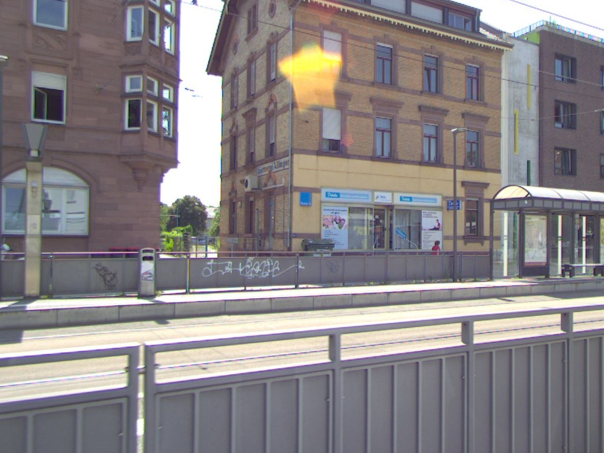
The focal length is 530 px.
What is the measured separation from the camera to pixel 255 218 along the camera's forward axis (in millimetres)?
28539

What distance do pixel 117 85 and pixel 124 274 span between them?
11.4m

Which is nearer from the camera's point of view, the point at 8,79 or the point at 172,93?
the point at 8,79

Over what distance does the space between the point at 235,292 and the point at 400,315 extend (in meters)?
3.52

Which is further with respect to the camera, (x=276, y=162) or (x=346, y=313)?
(x=276, y=162)

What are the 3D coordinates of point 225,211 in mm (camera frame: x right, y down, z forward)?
(-4783, -922, 34372)

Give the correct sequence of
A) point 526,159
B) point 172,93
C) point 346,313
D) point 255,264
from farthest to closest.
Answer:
point 526,159, point 172,93, point 255,264, point 346,313

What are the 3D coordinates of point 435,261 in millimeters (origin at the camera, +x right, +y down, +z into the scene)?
(4194, 1057, 16256)

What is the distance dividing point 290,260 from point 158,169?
35.6ft

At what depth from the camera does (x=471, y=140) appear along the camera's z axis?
32056mm

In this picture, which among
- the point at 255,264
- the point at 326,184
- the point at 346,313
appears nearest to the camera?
the point at 346,313

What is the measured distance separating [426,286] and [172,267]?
20.7ft

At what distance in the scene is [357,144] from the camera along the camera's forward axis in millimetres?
26316

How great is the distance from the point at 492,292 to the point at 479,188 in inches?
686

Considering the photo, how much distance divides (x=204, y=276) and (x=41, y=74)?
12.4 meters

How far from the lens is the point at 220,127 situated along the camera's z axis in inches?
1398

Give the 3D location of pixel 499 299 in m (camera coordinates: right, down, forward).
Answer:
(4.65, 1.65, 12.02)

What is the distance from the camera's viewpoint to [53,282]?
12.0 metres

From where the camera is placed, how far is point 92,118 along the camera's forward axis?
2136 cm

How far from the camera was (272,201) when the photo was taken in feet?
88.1

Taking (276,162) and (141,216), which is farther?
(276,162)

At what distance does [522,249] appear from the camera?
17787mm

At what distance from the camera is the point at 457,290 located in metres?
13.7
